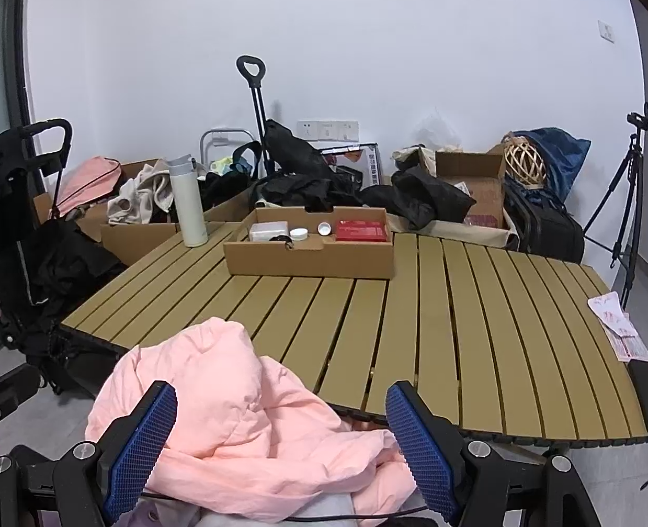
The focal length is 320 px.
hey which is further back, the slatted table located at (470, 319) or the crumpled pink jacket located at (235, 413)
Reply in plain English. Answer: In terms of distance to the camera, between the slatted table located at (470, 319) and the crumpled pink jacket located at (235, 413) the larger belongs to the slatted table.
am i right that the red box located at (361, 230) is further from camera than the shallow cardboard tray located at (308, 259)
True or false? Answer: true
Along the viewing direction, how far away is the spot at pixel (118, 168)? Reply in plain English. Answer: The distance from the camera to the spot at pixel (118, 168) is 1327 mm.
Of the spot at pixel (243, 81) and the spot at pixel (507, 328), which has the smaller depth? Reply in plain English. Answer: Of the two, the spot at pixel (243, 81) and the spot at pixel (507, 328), the one nearest the camera is the spot at pixel (507, 328).
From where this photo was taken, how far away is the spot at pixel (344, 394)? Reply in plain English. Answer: The spot at pixel (344, 394) lies at roughly 358 mm from the camera.
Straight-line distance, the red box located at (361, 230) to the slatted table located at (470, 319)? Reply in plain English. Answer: The Euclidean distance from the red box located at (361, 230) to the slatted table located at (470, 319) measures 308 mm.
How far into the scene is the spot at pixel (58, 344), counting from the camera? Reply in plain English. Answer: The z-distance from the camera to the spot at pixel (58, 344) is 695 mm.
